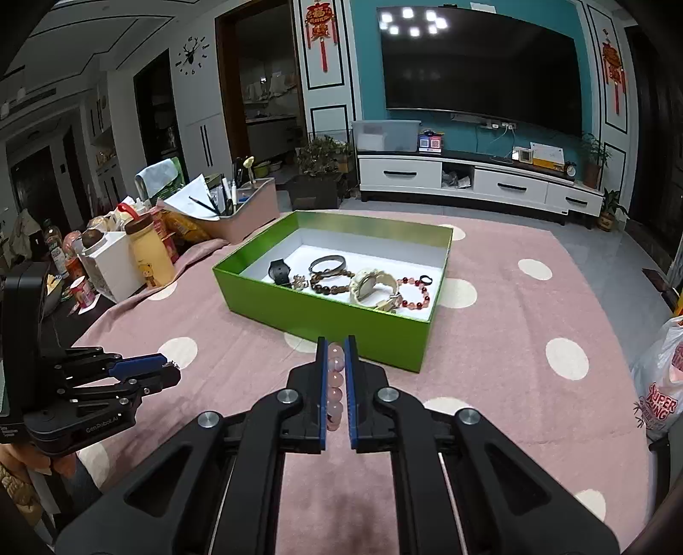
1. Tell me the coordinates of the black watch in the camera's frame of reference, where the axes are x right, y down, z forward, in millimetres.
(-78, -8, 338)
